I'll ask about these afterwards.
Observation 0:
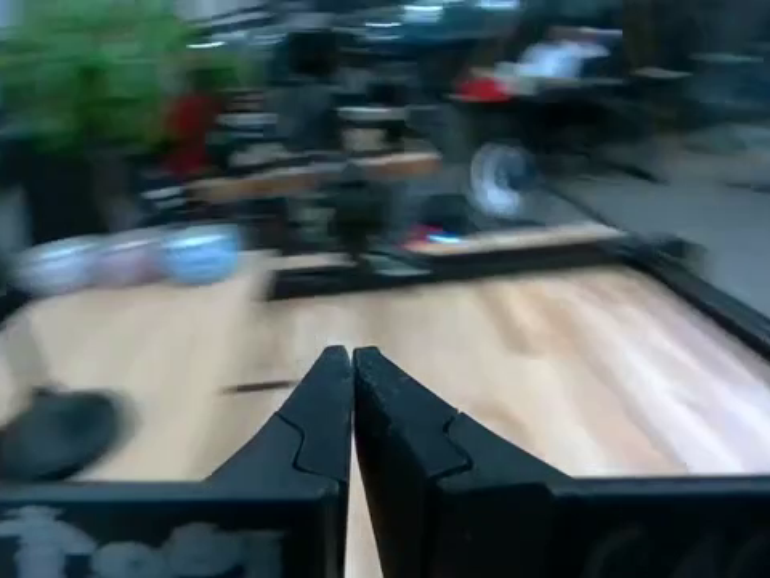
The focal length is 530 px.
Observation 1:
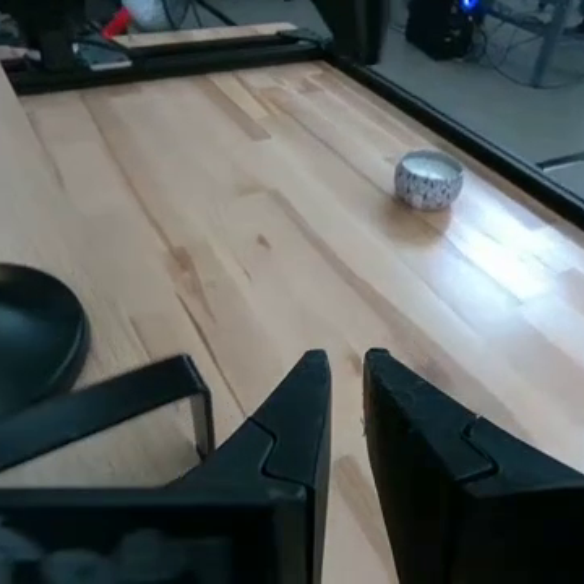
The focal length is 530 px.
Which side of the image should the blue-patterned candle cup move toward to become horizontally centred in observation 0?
right

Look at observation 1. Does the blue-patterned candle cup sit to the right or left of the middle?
right

